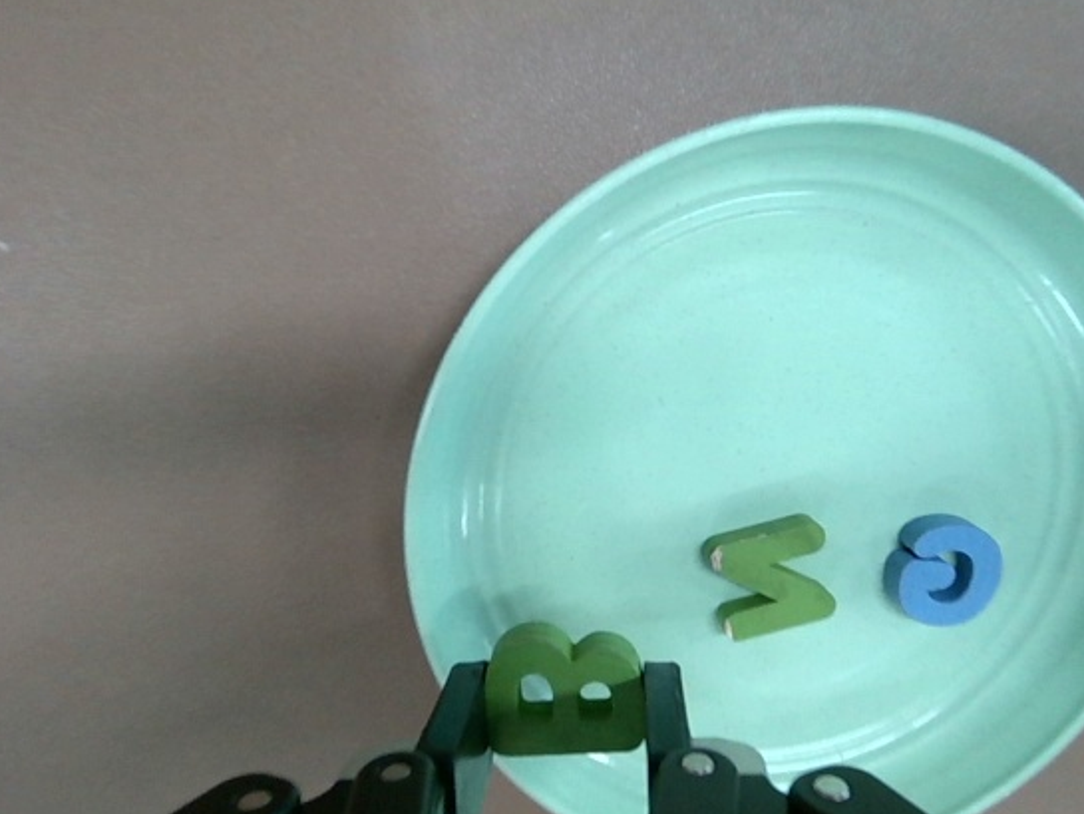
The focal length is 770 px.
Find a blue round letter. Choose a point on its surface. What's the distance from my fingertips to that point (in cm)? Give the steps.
Where the fingertips would meet: pixel (564, 703), depth ~ 16.4 cm
Blue round letter: pixel (943, 570), depth ~ 21.2 cm
Forward = object depth - fingertip depth = 21.2 - 16.4 = 4.8 cm
Right of the fingertips ~ 10.2 cm
Down from the fingertips ~ -1.9 cm
Total distance = sqrt(forward**2 + right**2 + down**2) = sqrt(4.8**2 + 10.2**2 + (-1.9)**2) = 11.4 cm
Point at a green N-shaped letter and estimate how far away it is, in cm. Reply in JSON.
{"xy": [772, 576], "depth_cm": 20.6}
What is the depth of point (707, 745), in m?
0.139
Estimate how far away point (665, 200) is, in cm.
17.8
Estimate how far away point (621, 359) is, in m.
0.194
